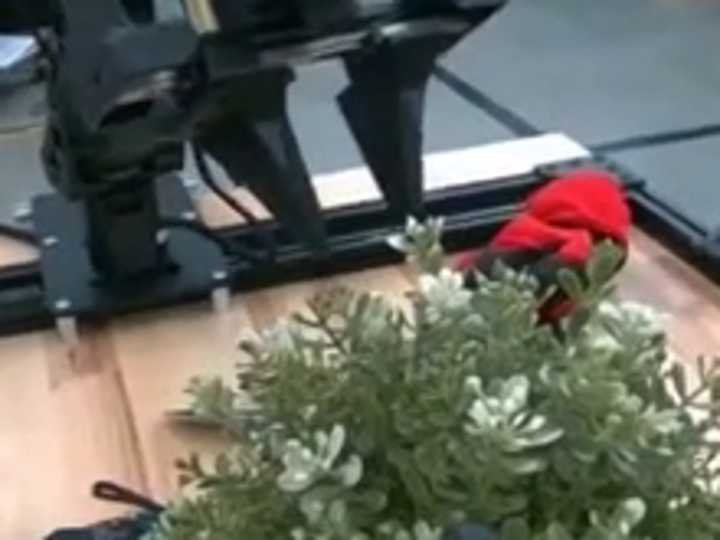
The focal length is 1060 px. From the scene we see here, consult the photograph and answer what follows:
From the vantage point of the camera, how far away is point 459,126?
3.549 meters

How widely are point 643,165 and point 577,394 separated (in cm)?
301.1

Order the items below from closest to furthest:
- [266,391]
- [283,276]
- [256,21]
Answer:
[266,391] → [256,21] → [283,276]

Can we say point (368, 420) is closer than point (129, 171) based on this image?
Yes

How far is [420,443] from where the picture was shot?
0.823ft

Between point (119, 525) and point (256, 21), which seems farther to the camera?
point (119, 525)

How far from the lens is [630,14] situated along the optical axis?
4.514 meters

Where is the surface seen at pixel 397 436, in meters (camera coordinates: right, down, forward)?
(0.009, 0.042, 0.267)

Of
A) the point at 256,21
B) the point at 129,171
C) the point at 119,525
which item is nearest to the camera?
the point at 256,21

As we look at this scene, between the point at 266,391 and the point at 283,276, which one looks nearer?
the point at 266,391

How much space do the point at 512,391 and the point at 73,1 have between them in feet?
1.651

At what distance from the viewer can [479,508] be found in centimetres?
24.6

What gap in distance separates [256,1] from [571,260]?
29.5 centimetres

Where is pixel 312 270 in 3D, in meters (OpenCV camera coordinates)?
(-0.035, 0.001, 0.760)

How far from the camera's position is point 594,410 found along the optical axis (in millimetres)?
244

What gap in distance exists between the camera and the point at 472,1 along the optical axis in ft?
1.520

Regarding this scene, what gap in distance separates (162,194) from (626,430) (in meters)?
0.564

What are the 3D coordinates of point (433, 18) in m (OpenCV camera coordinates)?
(0.028, -0.102, 0.461)

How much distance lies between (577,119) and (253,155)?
319.3 centimetres

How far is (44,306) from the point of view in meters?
0.703

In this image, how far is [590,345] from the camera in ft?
0.822

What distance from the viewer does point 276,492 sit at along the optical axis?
277 mm

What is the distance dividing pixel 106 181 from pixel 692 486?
1.677ft
